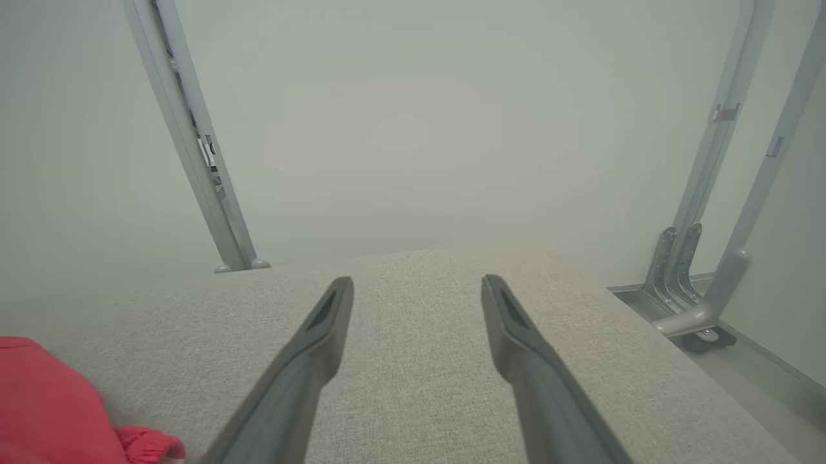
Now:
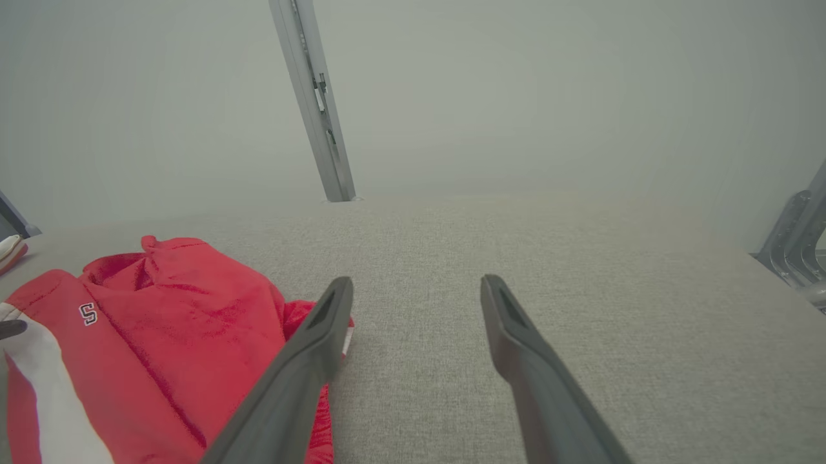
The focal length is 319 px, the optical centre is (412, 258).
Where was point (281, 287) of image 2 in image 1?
[108, 401]
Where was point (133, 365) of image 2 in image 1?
out of view
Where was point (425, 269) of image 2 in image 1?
hidden
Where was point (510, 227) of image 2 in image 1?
[395, 296]
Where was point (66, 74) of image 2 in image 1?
out of view
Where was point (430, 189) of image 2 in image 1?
[338, 246]
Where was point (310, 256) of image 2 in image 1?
[157, 353]
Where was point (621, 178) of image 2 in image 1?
[517, 227]
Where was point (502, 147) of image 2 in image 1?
[404, 204]
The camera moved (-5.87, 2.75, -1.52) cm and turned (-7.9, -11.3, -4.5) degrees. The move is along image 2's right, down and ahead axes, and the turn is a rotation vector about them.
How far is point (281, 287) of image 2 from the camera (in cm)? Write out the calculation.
In image 1: (108, 401)
Lens distortion: too large to triangulate
Depth: about 28.4 cm
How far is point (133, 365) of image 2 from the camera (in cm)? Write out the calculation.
In image 1: out of view, so can't triangulate
Depth: about 17.5 cm
